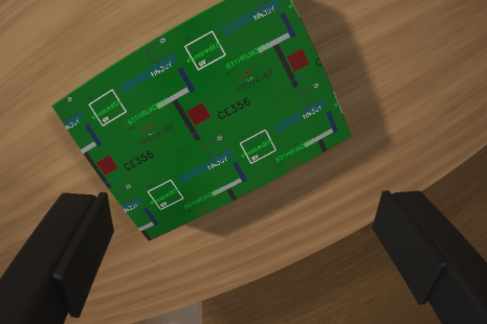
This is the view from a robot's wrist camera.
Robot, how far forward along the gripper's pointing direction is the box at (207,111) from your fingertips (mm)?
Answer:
97 mm
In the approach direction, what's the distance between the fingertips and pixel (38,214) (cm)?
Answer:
11.9 cm
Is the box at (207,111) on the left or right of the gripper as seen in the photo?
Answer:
left
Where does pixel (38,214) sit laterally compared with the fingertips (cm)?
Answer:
left 15.0 cm
